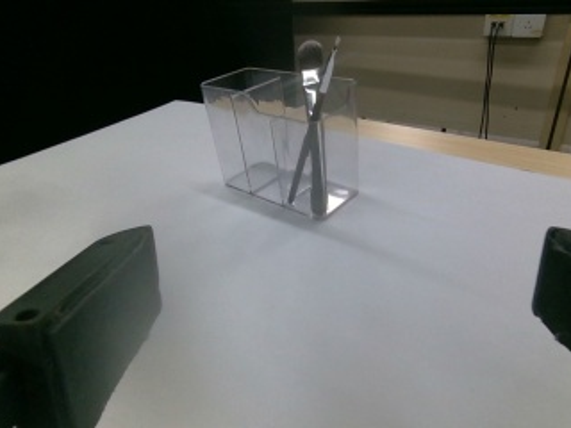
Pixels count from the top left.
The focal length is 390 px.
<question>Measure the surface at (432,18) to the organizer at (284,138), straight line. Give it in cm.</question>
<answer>About 127.9 cm.</answer>
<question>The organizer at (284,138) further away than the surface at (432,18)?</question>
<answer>No.</answer>
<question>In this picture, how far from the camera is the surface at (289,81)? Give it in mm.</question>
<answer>About 339 mm.</answer>
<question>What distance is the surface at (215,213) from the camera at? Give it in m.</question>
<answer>About 0.350 m.</answer>
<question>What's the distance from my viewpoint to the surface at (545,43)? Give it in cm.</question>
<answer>About 113.9 cm.</answer>
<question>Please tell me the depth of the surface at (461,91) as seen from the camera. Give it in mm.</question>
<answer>About 1356 mm.</answer>
